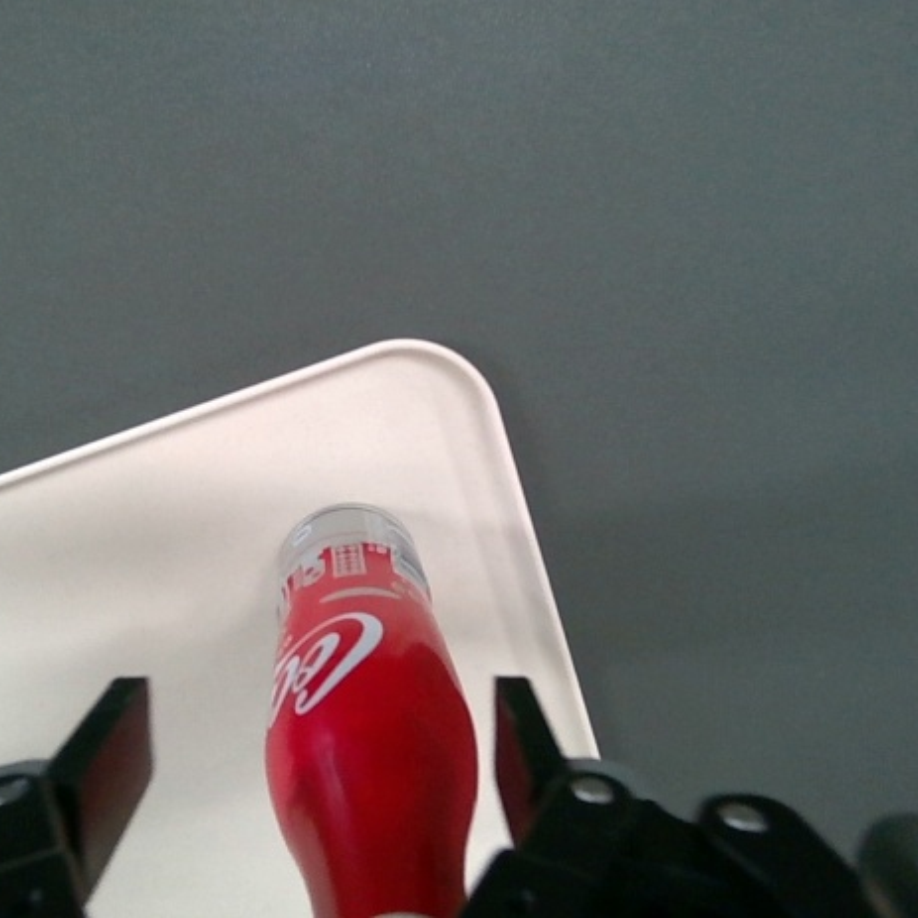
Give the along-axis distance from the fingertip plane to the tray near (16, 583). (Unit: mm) approx. 119 mm
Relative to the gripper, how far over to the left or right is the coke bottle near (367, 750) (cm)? right: 1.1 cm
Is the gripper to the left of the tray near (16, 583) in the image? no
